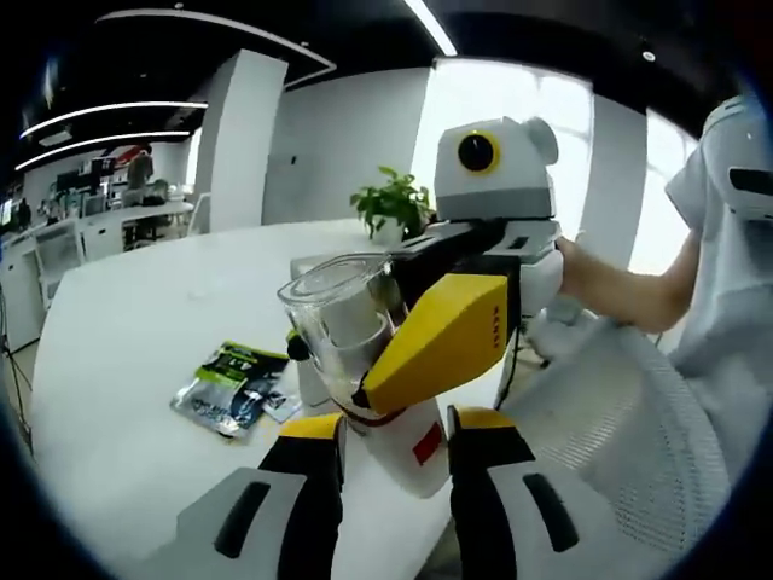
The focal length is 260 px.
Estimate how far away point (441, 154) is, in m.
0.145
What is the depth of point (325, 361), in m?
0.064
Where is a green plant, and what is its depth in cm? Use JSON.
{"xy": [399, 199], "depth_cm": 104.4}
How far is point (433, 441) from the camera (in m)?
0.084
